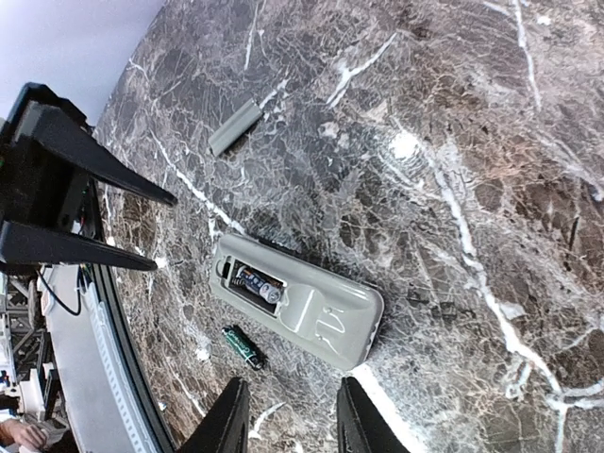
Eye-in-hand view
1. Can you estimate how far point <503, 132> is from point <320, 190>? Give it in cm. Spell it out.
Twelve centimetres.
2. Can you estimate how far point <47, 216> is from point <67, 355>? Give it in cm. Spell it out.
Sixty centimetres.
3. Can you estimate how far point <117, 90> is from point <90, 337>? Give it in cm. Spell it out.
Forty-four centimetres.
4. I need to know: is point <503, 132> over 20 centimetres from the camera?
No.
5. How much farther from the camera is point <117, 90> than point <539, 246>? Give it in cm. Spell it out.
Thirty-eight centimetres.
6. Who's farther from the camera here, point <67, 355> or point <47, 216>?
Point <67, 355>.
